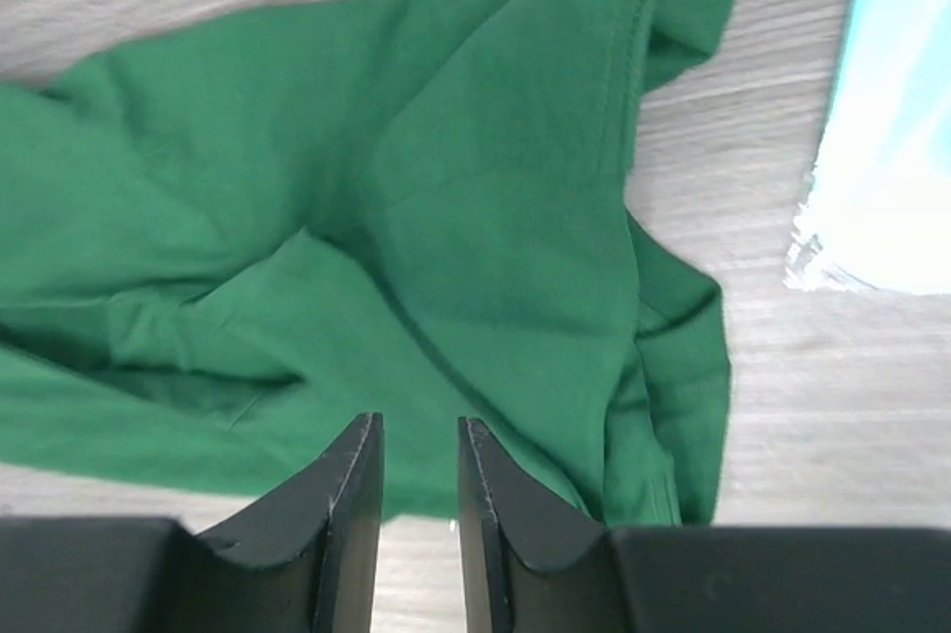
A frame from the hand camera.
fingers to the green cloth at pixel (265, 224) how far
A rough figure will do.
Distance is 18 centimeters.

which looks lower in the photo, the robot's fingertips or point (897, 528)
Point (897, 528) is lower in the photo.

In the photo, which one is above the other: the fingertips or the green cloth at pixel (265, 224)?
In the photo, the green cloth at pixel (265, 224) is above the fingertips.

